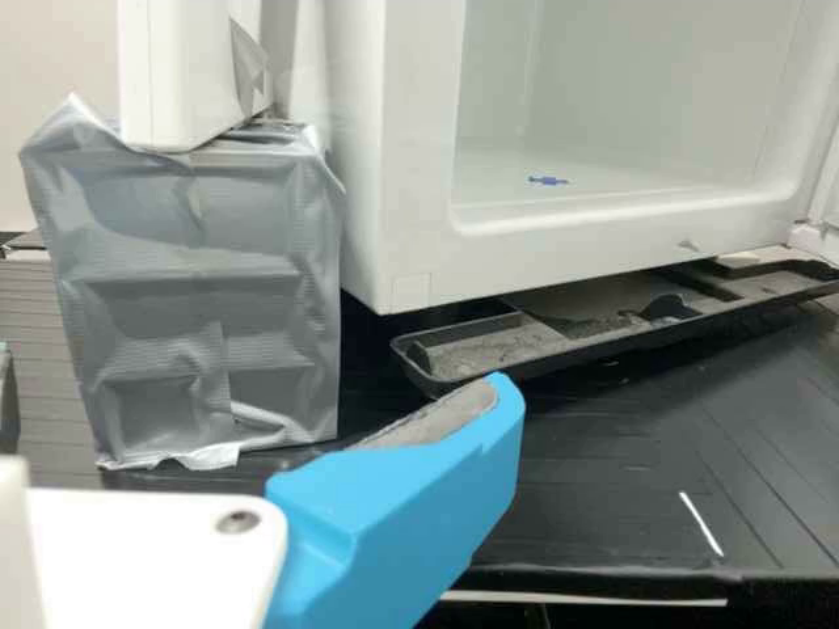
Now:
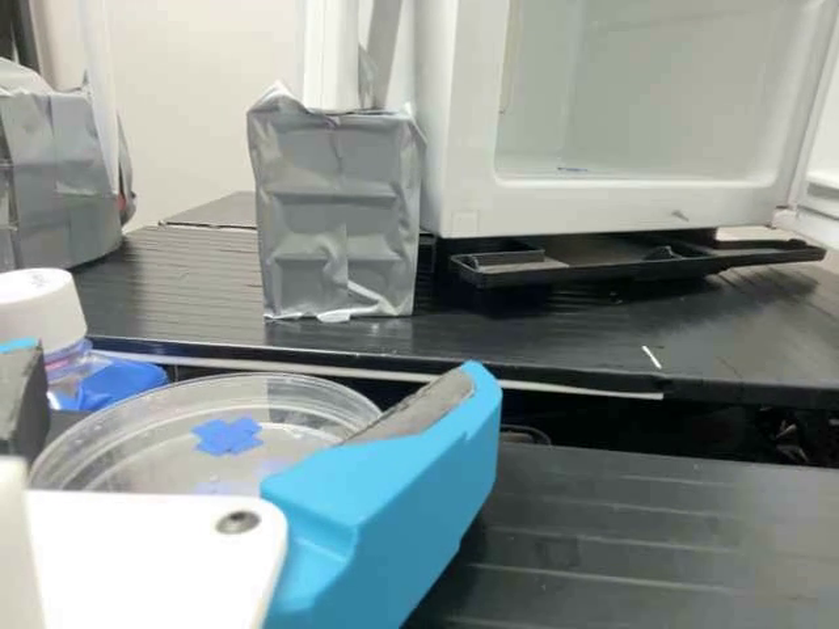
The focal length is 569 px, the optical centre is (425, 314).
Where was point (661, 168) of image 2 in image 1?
[647, 167]
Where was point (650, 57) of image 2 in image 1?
[632, 25]
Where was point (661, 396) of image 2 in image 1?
[725, 602]
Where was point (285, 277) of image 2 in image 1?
[124, 406]
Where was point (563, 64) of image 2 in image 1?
[521, 31]
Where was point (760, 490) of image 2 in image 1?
out of view
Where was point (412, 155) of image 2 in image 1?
[322, 212]
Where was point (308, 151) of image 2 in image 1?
[142, 212]
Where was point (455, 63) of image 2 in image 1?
[386, 54]
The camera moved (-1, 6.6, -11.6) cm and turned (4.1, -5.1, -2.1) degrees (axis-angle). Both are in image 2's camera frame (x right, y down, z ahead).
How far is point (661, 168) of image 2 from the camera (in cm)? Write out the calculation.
Match in image 1: (647, 167)
Lens distortion: small
Without the rotation = (647, 167) rotated by (-4.1, 5.1, 2.1) degrees = (708, 214)
Disparity in x = 708 − 661 = 47 px
Pixels from centre = 708 − 425 = 283 px
Depth = (focal length × move right − pixels from centre × move ahead) ÷ disparity = (569 × (-1) − 283 × (-11.6)) ÷ 47 = (-569 − (-3282.8)) ÷ 47 = 2713.8 ÷ 47 = 57.7 cm
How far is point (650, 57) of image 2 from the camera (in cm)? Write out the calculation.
Match in image 1: (632, 25)
Lens distortion: small
Without the rotation = (632, 25) rotated by (-4.1, 5.1, 2.1) degrees = (693, 73)
Disparity in x = 693 − 650 = 43 px
Pixels from centre = 693 − 425 = 268 px
Depth = (focal length × move right − pixels from centre × move ahead) ÷ disparity = (569 × (-1) − 268 × (-11.6)) ÷ 43 = (-569 − (-3108.8)) ÷ 43 = 2539.8 ÷ 43 = 59.1 cm
